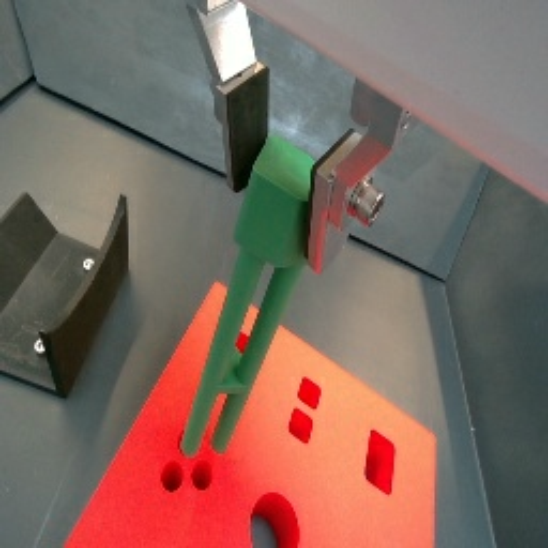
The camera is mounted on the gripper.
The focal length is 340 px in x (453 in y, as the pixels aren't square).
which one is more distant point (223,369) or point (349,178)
Of point (223,369) and point (349,178), the one sitting further away is point (223,369).
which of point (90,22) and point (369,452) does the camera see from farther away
From the camera's viewpoint, the farther of point (90,22) and point (369,452) is point (90,22).
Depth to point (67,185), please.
Along the camera's viewing axis, point (67,185) is 39.0 centimeters out.
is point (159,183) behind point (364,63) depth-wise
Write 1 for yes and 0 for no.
1
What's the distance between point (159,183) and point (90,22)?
Point (159,183) and point (90,22) are 20.2 centimeters apart.
